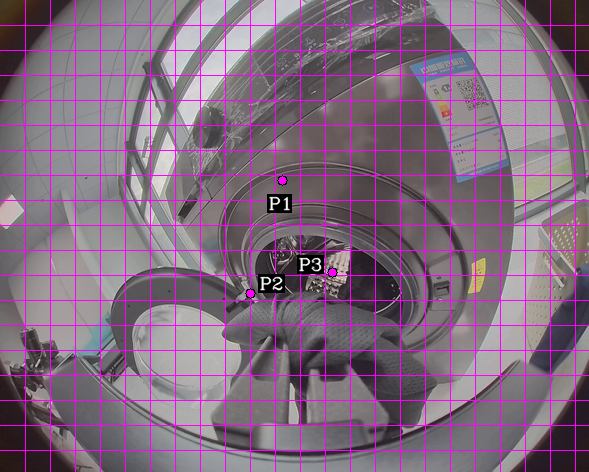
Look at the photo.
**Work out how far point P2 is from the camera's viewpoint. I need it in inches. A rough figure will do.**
It's roughly 15 inches from the lens.

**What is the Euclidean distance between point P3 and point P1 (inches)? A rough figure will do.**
Around 19 inches, point to point.

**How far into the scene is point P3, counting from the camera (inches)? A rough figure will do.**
Estimated at 24 inches.

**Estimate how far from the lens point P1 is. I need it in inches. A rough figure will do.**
7 inches from the camera.

